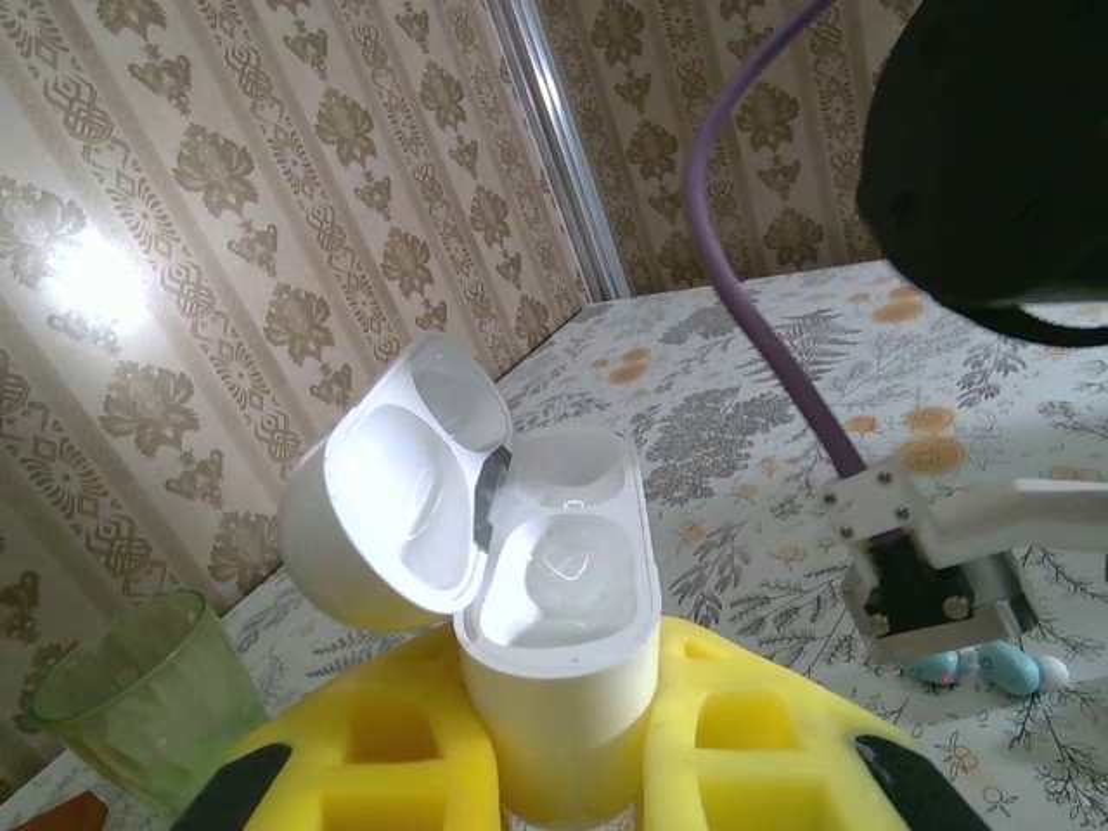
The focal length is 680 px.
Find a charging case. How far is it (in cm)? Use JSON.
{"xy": [425, 515], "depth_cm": 7.2}
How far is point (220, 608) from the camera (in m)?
0.526
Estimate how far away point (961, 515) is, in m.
0.164
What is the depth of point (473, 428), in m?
0.094
